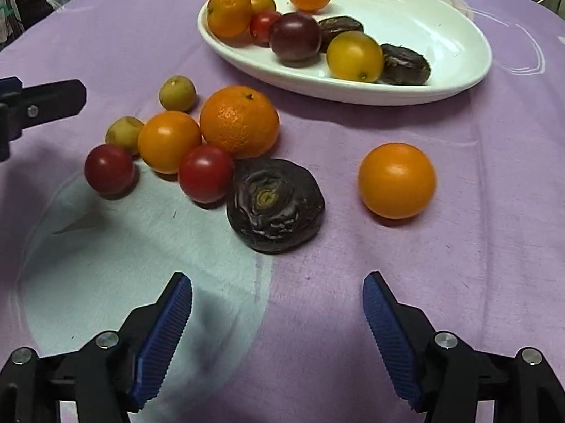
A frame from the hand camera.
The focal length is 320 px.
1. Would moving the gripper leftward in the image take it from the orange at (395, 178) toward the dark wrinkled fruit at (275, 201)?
yes
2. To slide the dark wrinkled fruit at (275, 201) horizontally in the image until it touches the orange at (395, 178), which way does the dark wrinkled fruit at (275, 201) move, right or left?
right
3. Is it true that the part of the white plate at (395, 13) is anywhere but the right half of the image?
no
